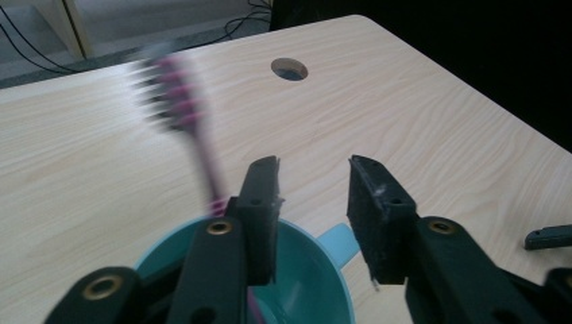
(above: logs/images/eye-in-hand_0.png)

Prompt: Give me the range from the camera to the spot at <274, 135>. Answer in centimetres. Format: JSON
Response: {"answer_cm": 30.1}

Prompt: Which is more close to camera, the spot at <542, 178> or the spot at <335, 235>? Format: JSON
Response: {"answer": "spot at <335, 235>"}

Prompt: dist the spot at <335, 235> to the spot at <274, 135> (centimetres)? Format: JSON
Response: {"answer_cm": 17.4}

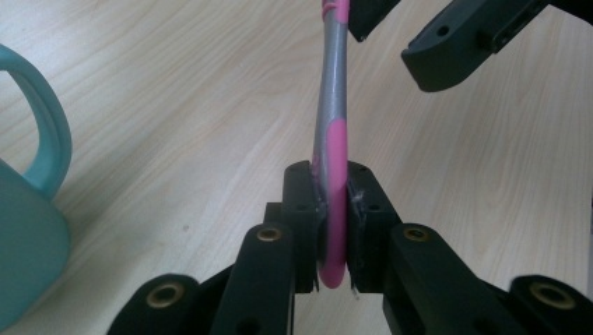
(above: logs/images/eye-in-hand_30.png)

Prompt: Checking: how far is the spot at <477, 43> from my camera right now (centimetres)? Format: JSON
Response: {"answer_cm": 8.6}

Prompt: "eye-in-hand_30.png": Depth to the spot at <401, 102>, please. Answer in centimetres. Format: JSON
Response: {"answer_cm": 24.6}

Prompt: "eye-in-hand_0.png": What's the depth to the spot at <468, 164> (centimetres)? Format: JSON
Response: {"answer_cm": 34.0}

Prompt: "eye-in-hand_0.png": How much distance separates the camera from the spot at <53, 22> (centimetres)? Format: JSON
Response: {"answer_cm": 122.8}

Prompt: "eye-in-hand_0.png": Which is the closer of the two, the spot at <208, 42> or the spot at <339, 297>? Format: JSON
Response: {"answer": "spot at <339, 297>"}

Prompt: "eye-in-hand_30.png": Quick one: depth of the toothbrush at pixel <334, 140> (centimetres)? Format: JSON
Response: {"answer_cm": 8.1}

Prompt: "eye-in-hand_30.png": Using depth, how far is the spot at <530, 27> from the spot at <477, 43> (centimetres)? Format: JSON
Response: {"answer_cm": 34.2}

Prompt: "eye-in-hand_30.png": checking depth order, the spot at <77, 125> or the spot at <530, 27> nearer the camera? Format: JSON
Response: {"answer": "spot at <77, 125>"}

